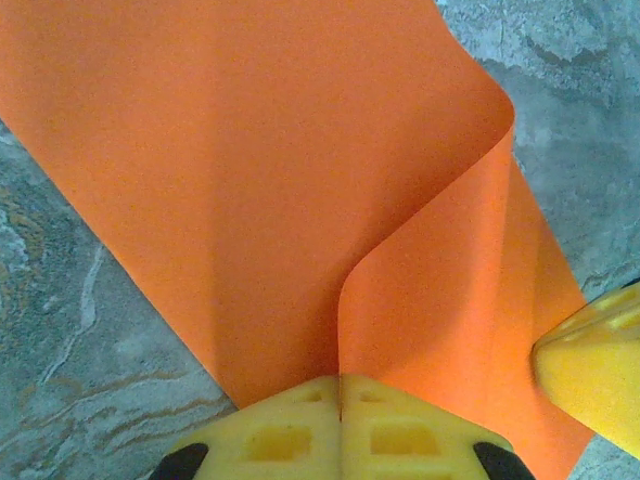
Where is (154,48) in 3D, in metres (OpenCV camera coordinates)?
(-0.031, -0.036, 0.080)

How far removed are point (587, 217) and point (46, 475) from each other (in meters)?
0.15

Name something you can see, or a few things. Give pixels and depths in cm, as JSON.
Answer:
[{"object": "paper", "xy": [250, 176], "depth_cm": 8.8}]

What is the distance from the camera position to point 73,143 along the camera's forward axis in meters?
0.07

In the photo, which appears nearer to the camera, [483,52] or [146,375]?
[146,375]

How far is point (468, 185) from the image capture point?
11.2cm

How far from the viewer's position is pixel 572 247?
0.432ft

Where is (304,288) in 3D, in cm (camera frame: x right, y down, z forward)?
(-0.3, 1.1, 9.3)

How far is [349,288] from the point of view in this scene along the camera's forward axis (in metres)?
0.10

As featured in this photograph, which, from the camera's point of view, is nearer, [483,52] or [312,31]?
[312,31]

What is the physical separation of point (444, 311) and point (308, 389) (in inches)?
1.71

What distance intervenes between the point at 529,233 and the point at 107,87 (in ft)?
0.37

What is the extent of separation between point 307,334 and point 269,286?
0.045 feet

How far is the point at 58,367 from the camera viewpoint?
0.07 m

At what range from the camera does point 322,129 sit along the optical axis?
95 millimetres

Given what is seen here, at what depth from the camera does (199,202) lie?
0.08 meters

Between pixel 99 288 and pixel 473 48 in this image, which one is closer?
pixel 99 288

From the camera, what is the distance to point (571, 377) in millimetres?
109
